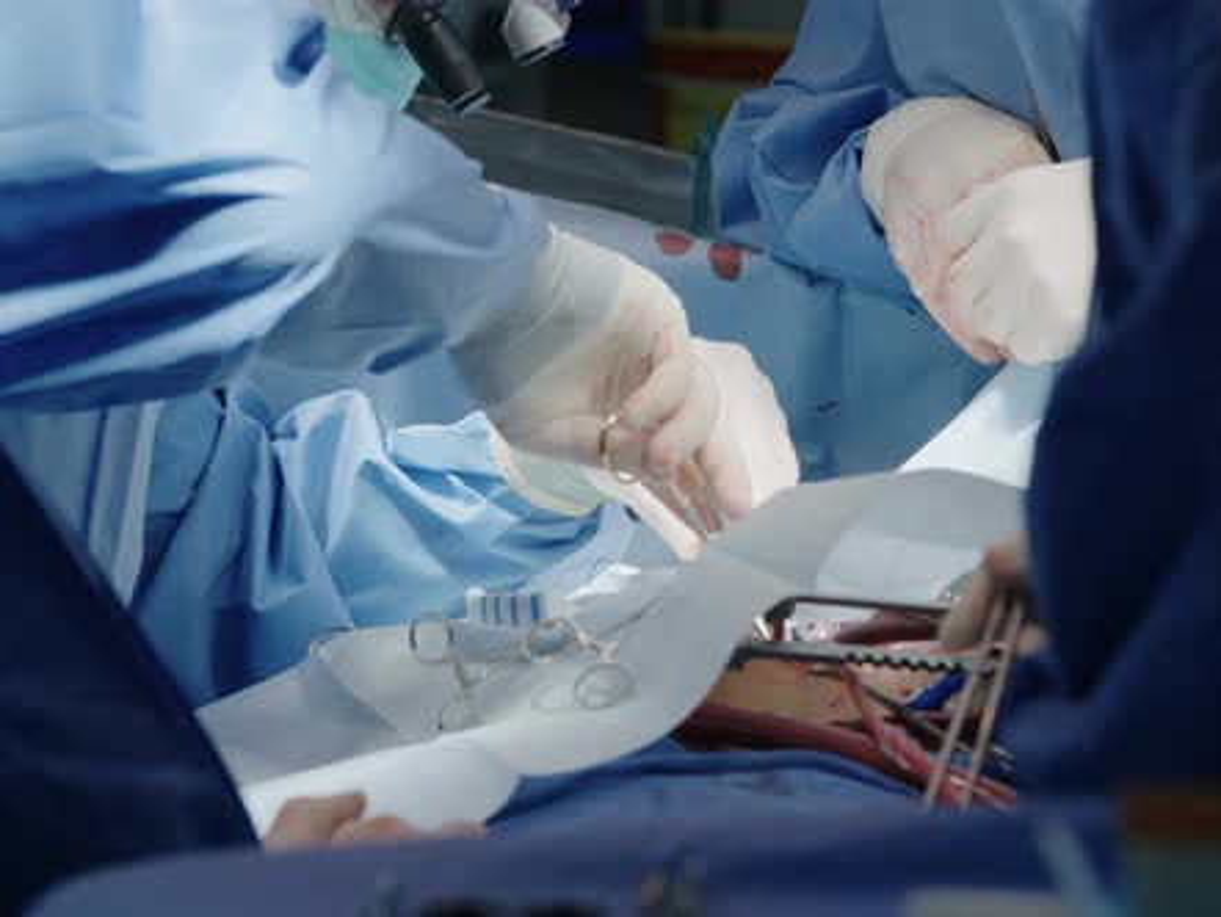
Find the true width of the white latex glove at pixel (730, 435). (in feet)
0.4 ft.
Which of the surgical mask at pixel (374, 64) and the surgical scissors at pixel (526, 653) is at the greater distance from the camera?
The surgical mask.
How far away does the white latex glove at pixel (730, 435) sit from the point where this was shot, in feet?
5.5 ft.
